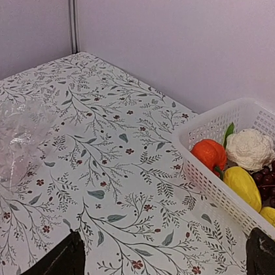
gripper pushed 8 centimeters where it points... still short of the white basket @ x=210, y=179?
yes

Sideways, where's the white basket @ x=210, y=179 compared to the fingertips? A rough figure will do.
0.07 meters right

